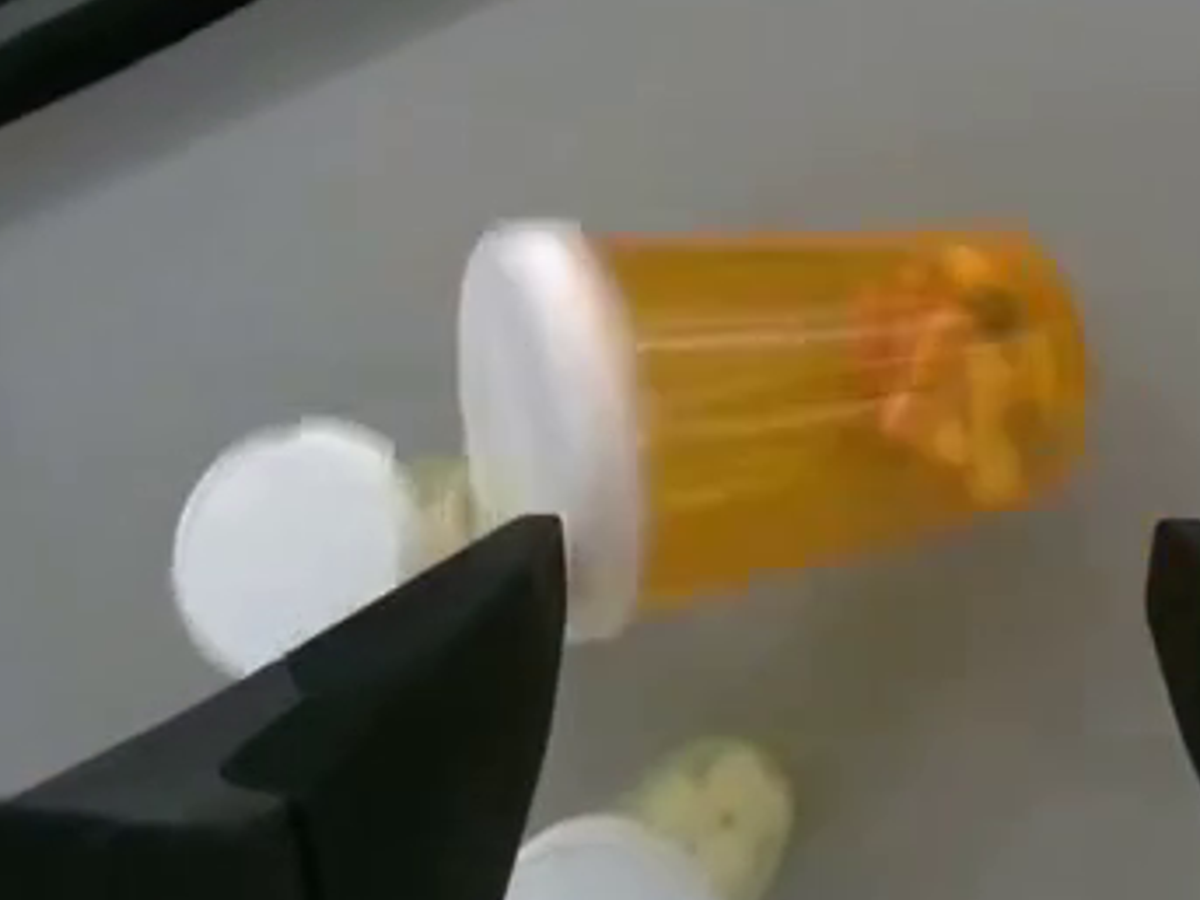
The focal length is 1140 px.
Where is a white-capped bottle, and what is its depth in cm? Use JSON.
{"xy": [292, 541], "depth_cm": 11.5}
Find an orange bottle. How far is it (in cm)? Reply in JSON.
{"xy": [785, 411], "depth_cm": 12.3}
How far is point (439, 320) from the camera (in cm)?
18.3
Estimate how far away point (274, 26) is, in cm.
19.4
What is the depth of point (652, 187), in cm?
17.8
